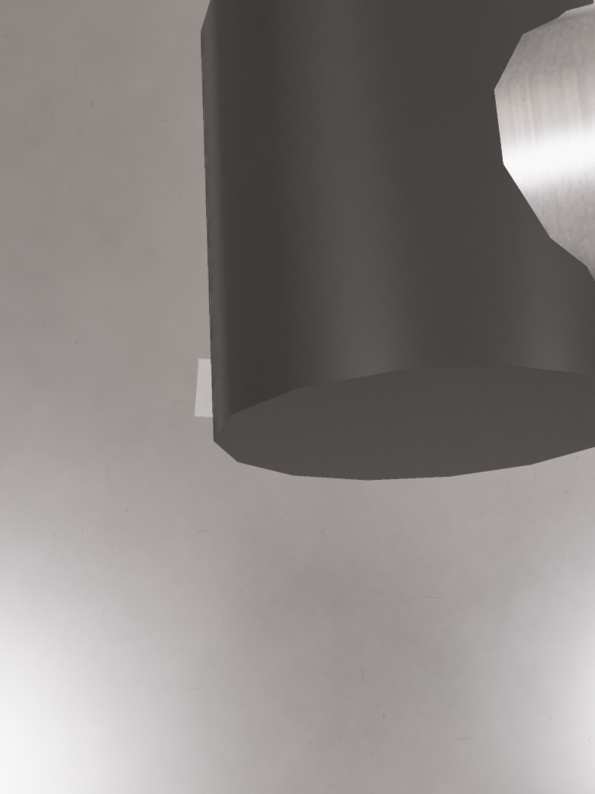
- what's the gap in depth from the spot at pixel <444, 31> to the spot at pixel <416, 604>
Measure in centimetres. A rough figure will do. Leave out the unit.
= 54
- The spot at pixel <584, 116> — depth (centimetres)? A rough figure will do. Leave out the unit.
= 29
- How far away from the viewer does the spot at pixel <310, 27> sit (centimetres)? A rough figure will do. Leave out the unit.
= 31
- What's the camera depth reading for the spot at pixel <545, 2> (centimetres)? A rough figure will do. Leave out the unit.
= 32
